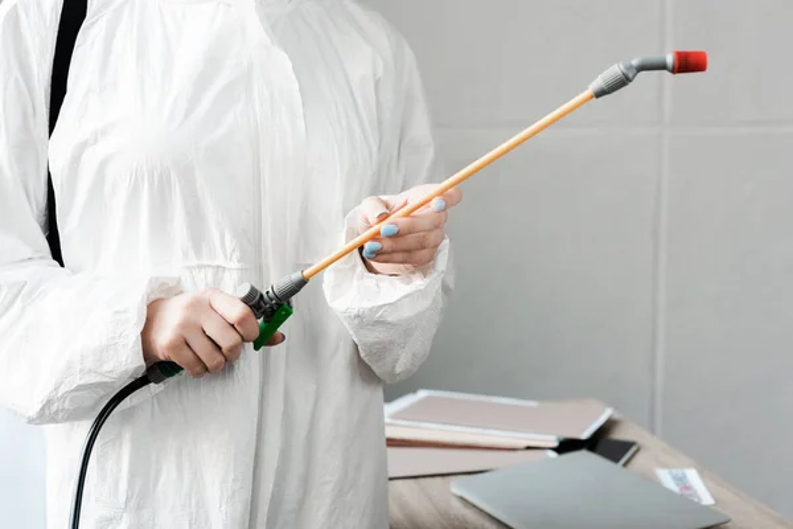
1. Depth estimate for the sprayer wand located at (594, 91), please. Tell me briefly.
From the lens, the sprayer wand located at (594, 91) is about 4.5 ft away.
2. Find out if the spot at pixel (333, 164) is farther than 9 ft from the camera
no
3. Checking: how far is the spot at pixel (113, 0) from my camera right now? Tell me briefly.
The spot at pixel (113, 0) sits 5.3 ft from the camera.
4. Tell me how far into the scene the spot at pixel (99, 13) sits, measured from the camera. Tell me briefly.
The spot at pixel (99, 13) lies at roughly 5.2 ft from the camera.
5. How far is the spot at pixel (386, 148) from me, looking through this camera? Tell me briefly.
The spot at pixel (386, 148) has a depth from the camera of 5.8 ft.
